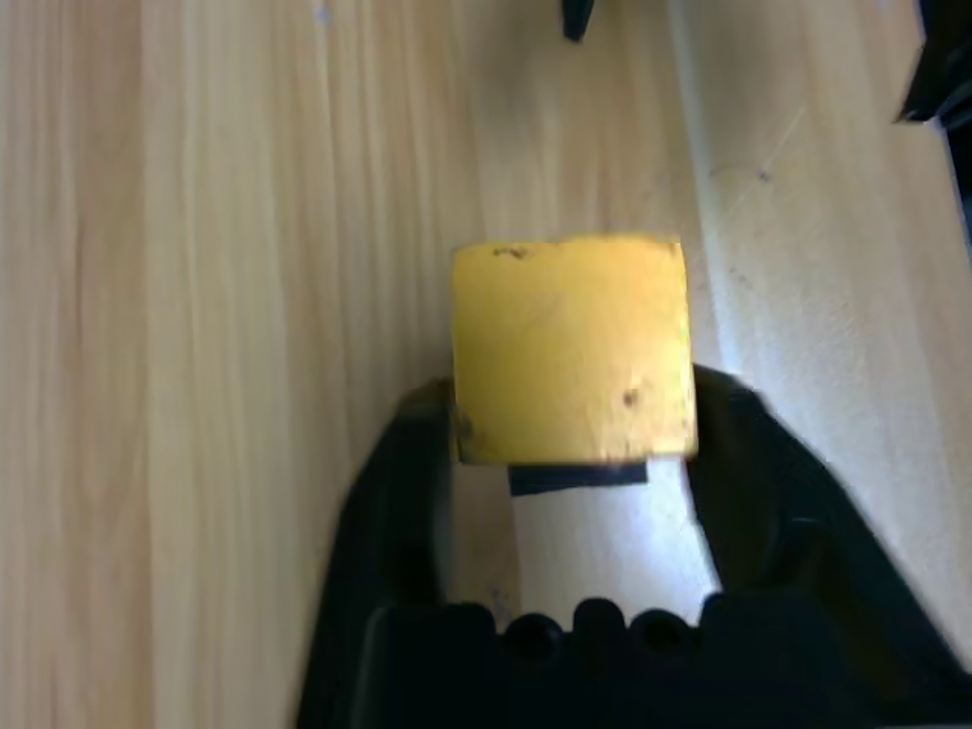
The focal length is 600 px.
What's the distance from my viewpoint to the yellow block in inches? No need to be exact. 4
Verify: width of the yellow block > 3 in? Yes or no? No.
